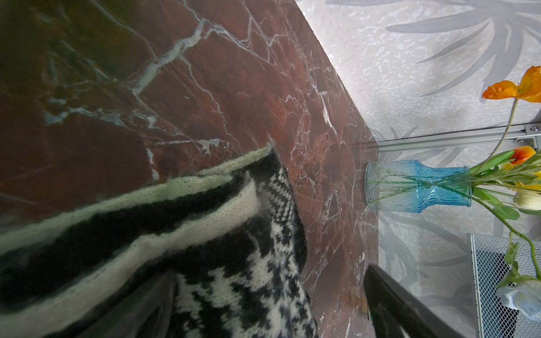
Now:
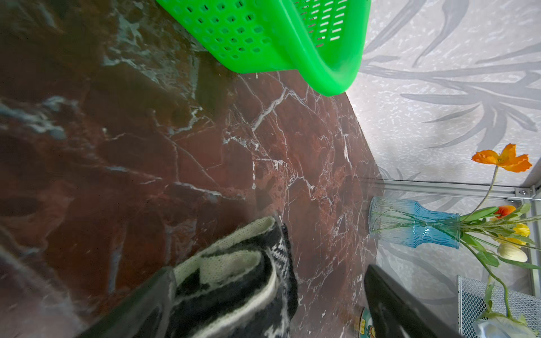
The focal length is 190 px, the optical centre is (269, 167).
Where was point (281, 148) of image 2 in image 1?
[213, 119]
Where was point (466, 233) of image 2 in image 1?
[476, 187]
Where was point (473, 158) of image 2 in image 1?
[485, 95]
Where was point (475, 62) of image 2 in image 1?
out of view
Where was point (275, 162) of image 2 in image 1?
[204, 143]
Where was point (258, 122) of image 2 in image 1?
[146, 78]
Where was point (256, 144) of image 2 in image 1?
[150, 118]
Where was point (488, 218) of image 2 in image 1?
[500, 165]
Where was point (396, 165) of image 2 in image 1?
[389, 123]
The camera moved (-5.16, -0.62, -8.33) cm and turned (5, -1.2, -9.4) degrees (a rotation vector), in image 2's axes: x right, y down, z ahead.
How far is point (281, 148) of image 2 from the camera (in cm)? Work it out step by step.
Match in image 1: (213, 119)
Lens distortion: small
Without the rotation = (213, 119) rotated by (-5, 1.2, 9.4) degrees = (225, 129)
Parallax in x = 225 - 281 = -56 px
Pixels from centre = 225 - 269 = -44 px
Depth = (focal length * move right - pixels from centre * move ahead) / parallax = (190 * (-5.16) - (-44) * (-8.33)) / (-56) = (-980.4 - 366.52) / (-56) = -1346.92 / (-56) = 24.1 cm
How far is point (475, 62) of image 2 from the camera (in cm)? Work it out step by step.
Match in image 1: out of view, so can't triangulate
Estimated depth: about 31.7 cm
